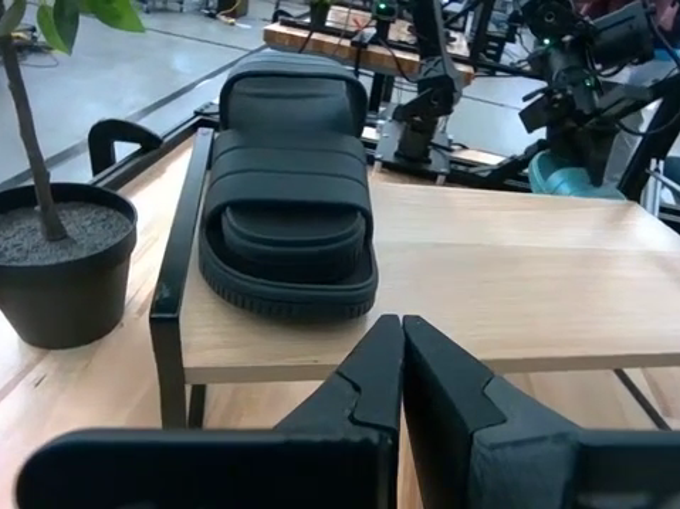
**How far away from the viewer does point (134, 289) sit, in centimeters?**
approximately 45.5 centimeters

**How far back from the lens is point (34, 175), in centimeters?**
approximately 33.7 centimeters

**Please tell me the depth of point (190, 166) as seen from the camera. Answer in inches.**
approximately 11.4 inches

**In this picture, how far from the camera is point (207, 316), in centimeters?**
approximately 22.2 centimeters

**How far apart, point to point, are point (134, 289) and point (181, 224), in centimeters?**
approximately 25.8 centimeters

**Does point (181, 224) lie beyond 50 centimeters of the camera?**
no

